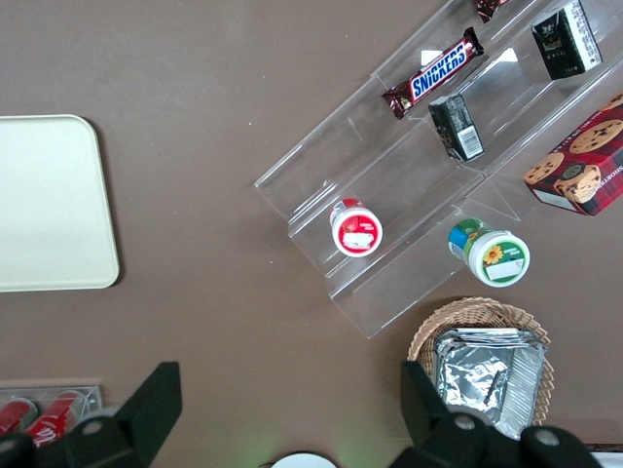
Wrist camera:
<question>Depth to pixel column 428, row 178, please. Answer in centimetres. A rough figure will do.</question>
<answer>Looking through the camera, pixel column 428, row 178 is about 58 cm away.</answer>
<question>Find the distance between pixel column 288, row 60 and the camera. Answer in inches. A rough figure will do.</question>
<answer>The depth of pixel column 288, row 60 is 21 in.</answer>
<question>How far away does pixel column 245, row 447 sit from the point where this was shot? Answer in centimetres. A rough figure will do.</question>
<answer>The distance from the camera to pixel column 245, row 447 is 69 cm.</answer>
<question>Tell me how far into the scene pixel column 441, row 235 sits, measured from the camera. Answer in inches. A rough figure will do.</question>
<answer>In this image, the depth of pixel column 441, row 235 is roughly 22 in.</answer>
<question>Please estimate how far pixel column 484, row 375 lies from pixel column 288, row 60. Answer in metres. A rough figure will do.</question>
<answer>The actual distance between pixel column 484, row 375 and pixel column 288, row 60 is close to 0.55 m.</answer>
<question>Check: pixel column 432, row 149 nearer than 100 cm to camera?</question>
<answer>Yes.</answer>
